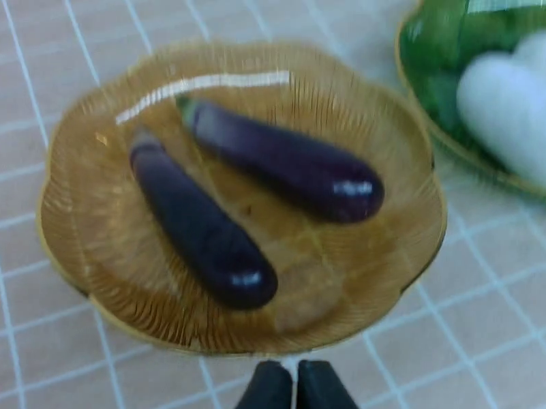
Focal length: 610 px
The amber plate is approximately 24.4 cm in width.
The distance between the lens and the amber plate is 38.3 cm.
